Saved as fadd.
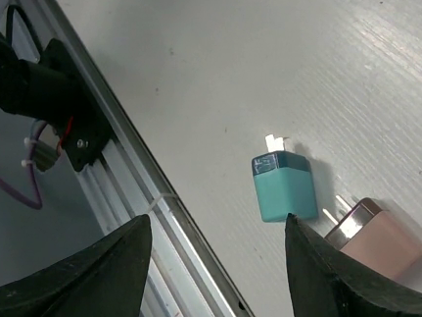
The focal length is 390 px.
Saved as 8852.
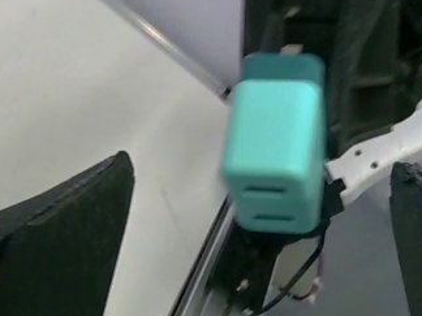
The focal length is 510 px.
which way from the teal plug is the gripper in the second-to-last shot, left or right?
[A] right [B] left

[B] left

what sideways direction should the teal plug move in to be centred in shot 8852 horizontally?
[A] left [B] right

[A] left

